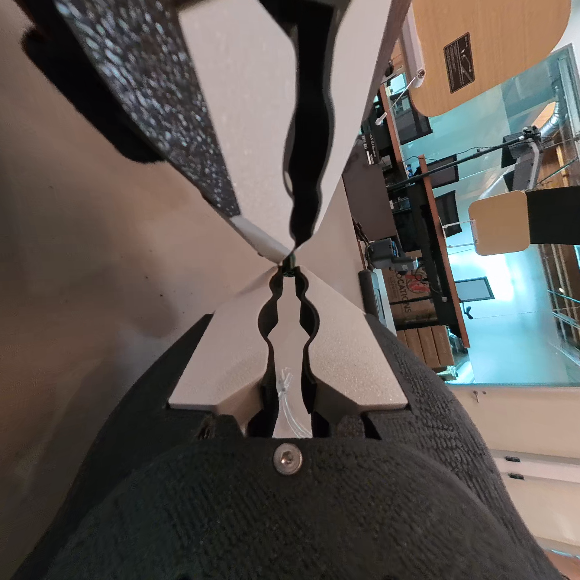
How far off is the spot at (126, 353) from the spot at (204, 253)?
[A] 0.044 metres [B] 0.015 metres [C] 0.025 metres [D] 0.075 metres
D
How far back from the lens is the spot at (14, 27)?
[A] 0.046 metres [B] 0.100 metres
B
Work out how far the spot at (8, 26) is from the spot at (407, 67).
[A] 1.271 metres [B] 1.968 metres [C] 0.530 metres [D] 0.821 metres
C
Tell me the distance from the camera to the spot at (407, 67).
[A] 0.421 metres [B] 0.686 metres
A
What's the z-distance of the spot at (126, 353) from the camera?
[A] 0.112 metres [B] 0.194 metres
A
